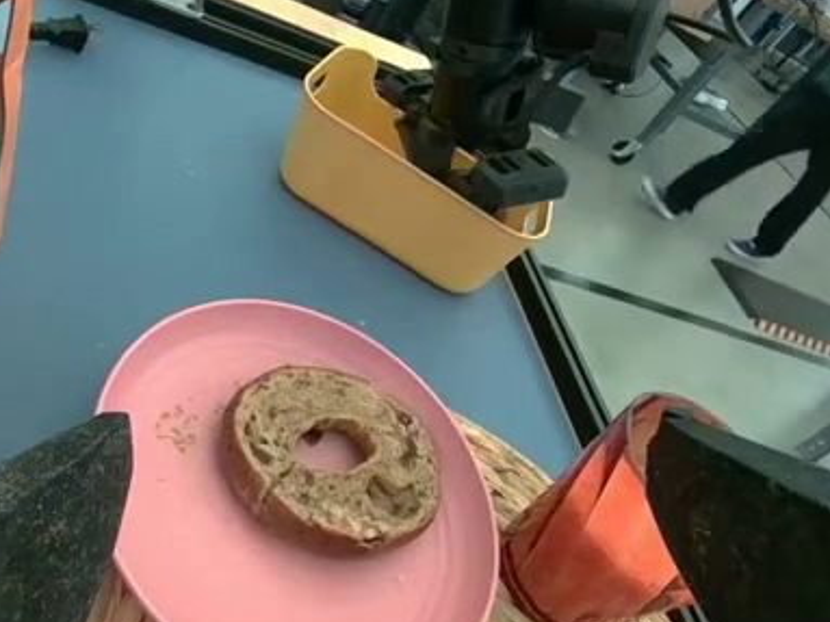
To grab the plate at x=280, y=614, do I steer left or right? left
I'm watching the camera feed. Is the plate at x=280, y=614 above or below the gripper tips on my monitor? below
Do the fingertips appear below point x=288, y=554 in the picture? no
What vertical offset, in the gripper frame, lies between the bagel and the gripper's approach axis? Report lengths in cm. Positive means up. -13.0
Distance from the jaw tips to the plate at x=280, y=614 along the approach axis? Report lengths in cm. 12.4
